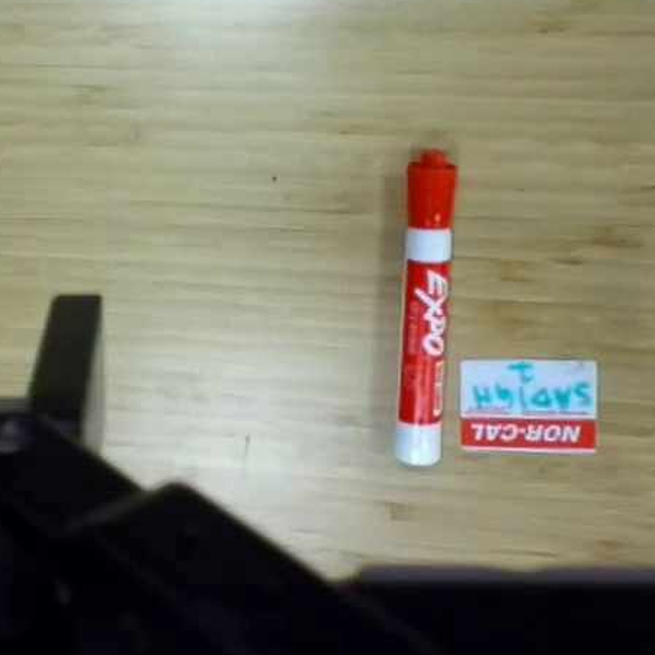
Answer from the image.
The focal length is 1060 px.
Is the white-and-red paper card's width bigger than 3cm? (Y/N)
Y
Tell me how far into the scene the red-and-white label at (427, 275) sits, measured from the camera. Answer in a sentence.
The depth of the red-and-white label at (427, 275) is 39.2cm.
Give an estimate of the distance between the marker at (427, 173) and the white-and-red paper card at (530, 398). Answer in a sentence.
The actual distance between the marker at (427, 173) and the white-and-red paper card at (530, 398) is close to 10.3cm.
